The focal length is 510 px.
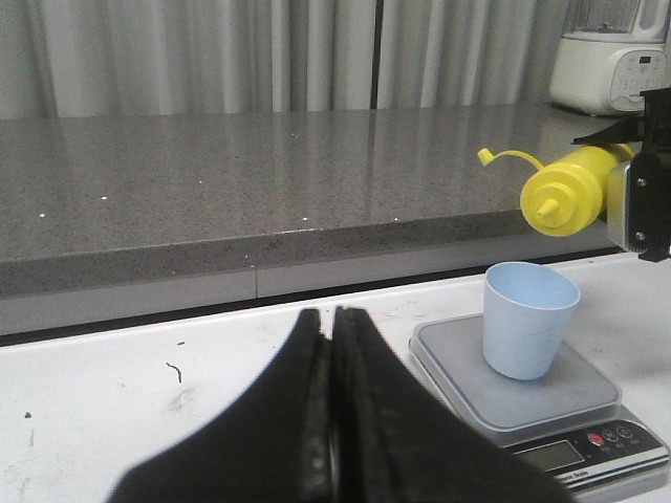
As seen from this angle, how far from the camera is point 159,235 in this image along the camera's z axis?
566 mm

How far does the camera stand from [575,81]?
1.20 m

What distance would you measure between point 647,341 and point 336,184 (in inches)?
16.56

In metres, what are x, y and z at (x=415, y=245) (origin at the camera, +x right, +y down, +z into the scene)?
(0.099, 0.022, 0.642)

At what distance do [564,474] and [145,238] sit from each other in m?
0.45

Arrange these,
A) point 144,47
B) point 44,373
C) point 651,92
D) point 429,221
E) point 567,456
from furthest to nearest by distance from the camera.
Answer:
point 144,47
point 429,221
point 44,373
point 651,92
point 567,456

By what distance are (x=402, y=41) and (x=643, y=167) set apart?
89.5 cm

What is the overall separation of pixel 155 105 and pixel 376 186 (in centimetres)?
61.1

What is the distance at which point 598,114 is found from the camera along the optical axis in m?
1.19

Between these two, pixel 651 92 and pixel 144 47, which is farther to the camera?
pixel 144 47

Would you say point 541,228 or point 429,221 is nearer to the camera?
point 541,228

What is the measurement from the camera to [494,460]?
62 millimetres

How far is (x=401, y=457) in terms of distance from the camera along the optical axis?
0.06 metres

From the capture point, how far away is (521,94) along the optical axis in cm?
135.3

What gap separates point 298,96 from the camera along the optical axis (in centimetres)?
119.3

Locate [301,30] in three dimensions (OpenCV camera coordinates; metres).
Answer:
(-0.077, -0.435, 1.138)

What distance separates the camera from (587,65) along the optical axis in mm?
1165

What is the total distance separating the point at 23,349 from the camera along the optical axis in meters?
0.53

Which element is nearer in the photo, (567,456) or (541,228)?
(567,456)

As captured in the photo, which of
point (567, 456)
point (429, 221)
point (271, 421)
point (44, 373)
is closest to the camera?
point (271, 421)

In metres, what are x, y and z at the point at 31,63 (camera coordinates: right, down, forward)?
(-0.598, -0.324, 1.018)

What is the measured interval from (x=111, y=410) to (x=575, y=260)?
2.050 feet

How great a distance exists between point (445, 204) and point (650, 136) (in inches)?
10.84
